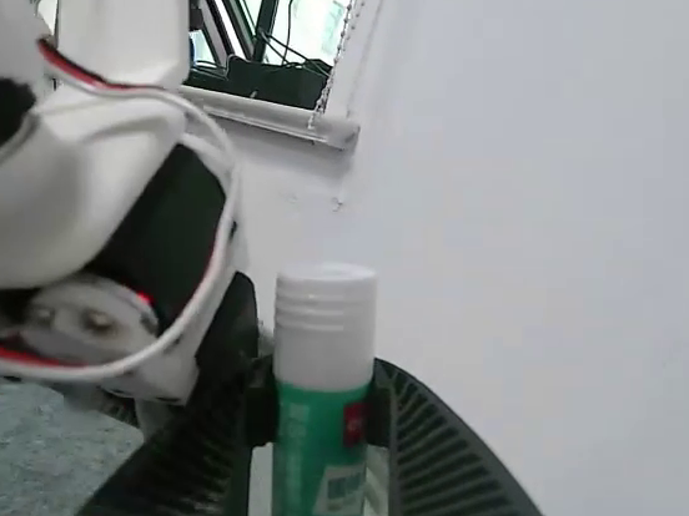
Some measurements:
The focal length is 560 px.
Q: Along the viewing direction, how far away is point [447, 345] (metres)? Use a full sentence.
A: Point [447, 345] lies at roughly 0.507 m from the camera.
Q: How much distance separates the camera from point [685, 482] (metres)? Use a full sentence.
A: The depth of point [685, 482] is 0.386 m.
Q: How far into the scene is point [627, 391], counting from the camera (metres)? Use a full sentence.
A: As far as I can tell, point [627, 391] is 0.408 m from the camera.
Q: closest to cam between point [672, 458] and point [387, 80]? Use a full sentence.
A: Between point [672, 458] and point [387, 80], the one that comes first in depth is point [672, 458].
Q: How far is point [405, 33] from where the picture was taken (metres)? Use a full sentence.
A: From the lens, point [405, 33] is about 0.531 m away.
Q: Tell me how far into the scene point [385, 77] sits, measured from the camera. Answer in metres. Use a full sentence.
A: The distance from the camera to point [385, 77] is 0.545 m.
